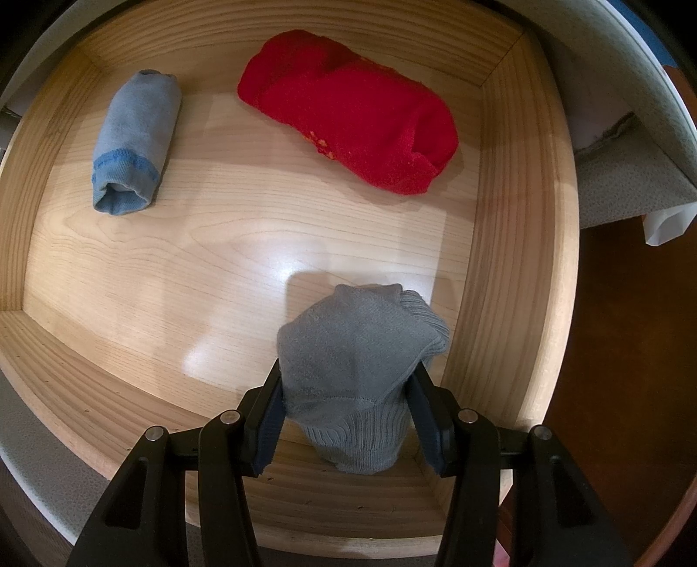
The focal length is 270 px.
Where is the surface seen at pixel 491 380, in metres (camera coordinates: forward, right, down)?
(0.095, 0.059, 0.035)

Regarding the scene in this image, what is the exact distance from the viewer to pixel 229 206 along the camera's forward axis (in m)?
0.122

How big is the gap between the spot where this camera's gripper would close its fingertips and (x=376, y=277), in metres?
0.047

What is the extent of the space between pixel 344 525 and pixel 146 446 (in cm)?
8.6

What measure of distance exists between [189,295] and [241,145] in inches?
3.35

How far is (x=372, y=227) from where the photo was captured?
129 mm

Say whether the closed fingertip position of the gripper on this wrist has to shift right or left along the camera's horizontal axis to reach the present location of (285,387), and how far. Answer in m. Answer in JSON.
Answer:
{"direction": "left", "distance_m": 0.023}

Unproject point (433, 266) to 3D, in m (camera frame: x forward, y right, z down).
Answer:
(0.132, 0.044, -0.015)

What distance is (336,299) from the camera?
97mm

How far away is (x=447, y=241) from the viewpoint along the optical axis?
13.2cm

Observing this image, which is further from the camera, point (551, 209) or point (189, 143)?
point (189, 143)

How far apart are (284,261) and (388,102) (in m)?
0.087

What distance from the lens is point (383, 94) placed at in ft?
0.282

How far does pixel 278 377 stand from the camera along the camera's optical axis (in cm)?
9.3

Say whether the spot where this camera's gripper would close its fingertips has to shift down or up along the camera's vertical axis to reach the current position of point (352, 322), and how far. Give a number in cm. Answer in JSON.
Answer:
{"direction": "up", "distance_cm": 2.7}

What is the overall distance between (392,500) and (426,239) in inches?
5.29

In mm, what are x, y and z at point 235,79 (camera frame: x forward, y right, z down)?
(118, -70, -137)

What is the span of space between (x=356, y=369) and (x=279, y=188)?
93 mm

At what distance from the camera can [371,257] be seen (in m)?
0.130

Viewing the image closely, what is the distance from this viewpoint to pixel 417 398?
0.086 m

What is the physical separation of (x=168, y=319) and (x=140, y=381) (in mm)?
49

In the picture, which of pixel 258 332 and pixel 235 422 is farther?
pixel 258 332

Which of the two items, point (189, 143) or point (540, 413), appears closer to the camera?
point (540, 413)

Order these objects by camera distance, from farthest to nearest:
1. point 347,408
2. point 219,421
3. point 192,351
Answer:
point 192,351 > point 347,408 > point 219,421

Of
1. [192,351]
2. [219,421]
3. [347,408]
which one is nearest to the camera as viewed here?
[219,421]

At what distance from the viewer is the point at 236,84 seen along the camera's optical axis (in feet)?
0.387

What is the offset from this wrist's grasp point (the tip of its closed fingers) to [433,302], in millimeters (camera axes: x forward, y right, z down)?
(4, 43, -33)
